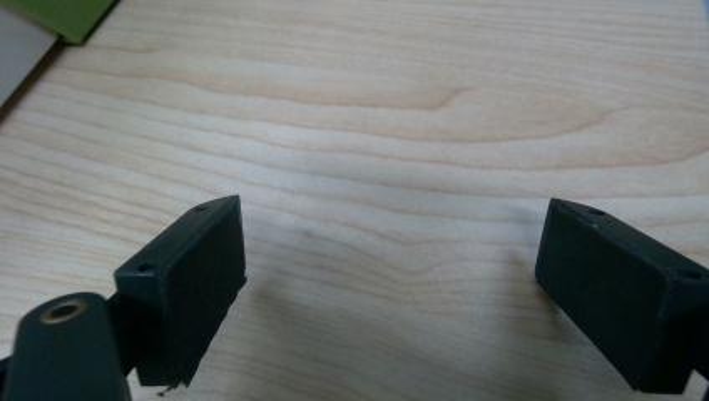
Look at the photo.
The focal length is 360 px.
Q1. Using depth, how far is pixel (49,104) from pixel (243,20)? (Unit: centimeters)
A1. 8.7

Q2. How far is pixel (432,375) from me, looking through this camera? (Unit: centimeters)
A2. 9.2

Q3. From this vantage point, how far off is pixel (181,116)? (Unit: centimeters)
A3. 14.0

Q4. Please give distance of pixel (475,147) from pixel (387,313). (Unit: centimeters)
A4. 6.4

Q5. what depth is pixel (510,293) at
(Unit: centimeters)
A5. 10.0

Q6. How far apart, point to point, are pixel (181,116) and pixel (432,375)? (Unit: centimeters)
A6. 12.5

